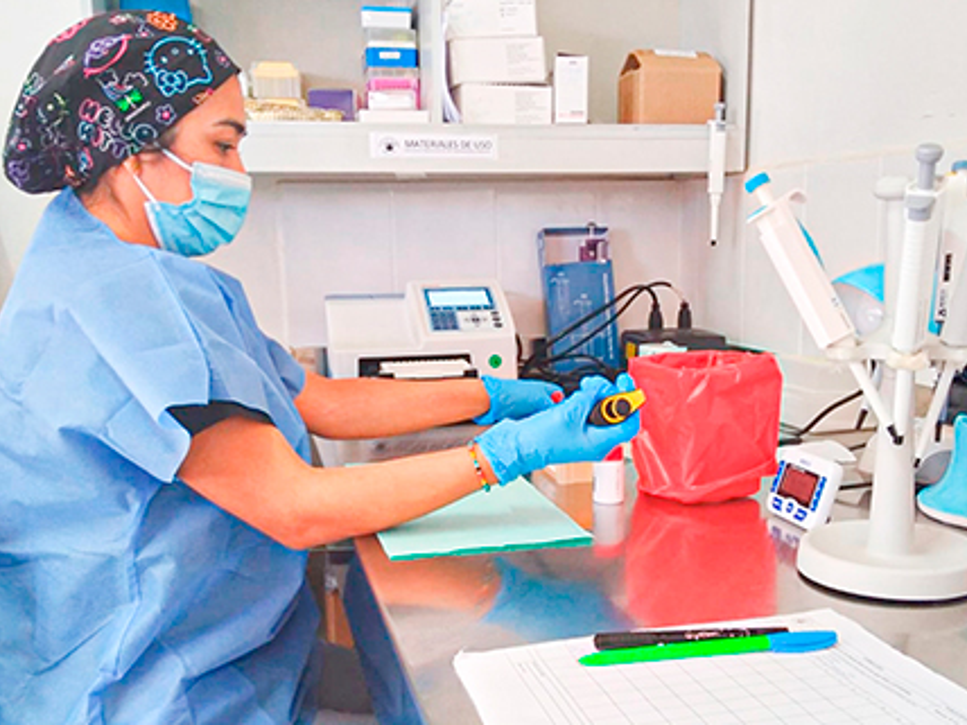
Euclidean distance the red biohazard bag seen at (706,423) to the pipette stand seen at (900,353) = 241 millimeters
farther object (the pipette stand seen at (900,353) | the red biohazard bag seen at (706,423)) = The red biohazard bag
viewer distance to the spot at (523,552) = 1080 millimeters
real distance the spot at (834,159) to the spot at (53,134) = 918 millimeters
